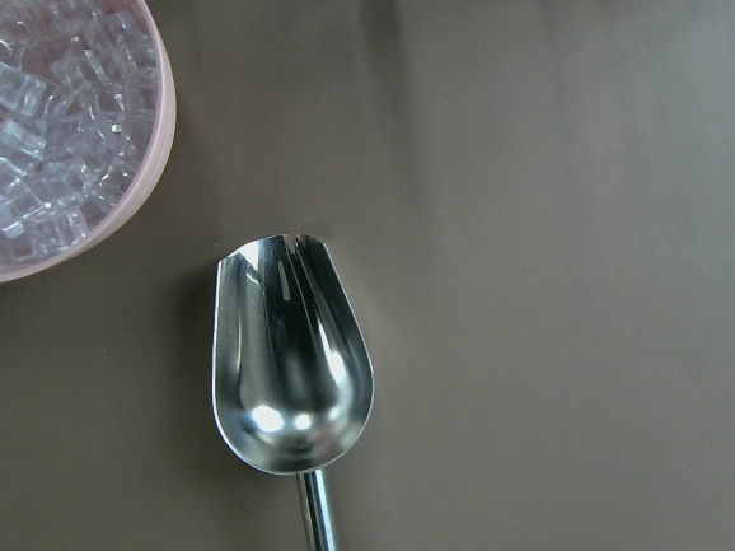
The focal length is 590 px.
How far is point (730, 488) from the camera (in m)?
0.403
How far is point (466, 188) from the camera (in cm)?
40.2
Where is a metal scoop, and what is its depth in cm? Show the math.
Position in the image: (293, 372)
Opposite edges: (212, 393), (373, 393)
Size in pixels = 373 - 212 = 161 px
Real size ≈ 9.7 cm
Depth = focal length × real size / size in pixels = 590 × 9.7 / 161 = 35.5 cm
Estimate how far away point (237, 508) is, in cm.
39.0
